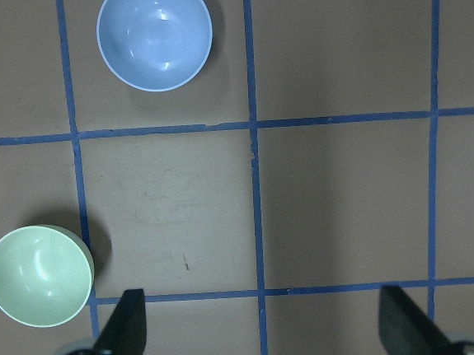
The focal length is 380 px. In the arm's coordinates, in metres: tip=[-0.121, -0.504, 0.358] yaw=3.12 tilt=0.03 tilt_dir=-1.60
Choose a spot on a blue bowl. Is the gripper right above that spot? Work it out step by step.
Blue bowl: at (155, 29)
Where the gripper would land: (241, 179)
Offset right in the picture ≈ -0.104 m
Offset up in the picture ≈ 0.199 m
Picture right, in the arm's axes = (cos(yaw), sin(yaw)) = (cos(3.12), sin(3.12)) = (-1.000, 0.022)
Picture up, in the arm's axes = (-sin(yaw), cos(yaw)) = (-0.022, -1.000)
Move = offset right · picture right + offset up · picture up = -0.104 · (-1.000, 0.022) + 0.199 · (-0.022, -1.000) = (0.100, -0.201) m
Target = tip + move = (-0.121, -0.504) + (0.100, -0.201) = (-0.021, -0.705) m
Length of the move = √(0.100² + (-0.201)²) = 0.225 m
Lined up (within 0.02 m)? 0.225 ≥ 0.02, so no
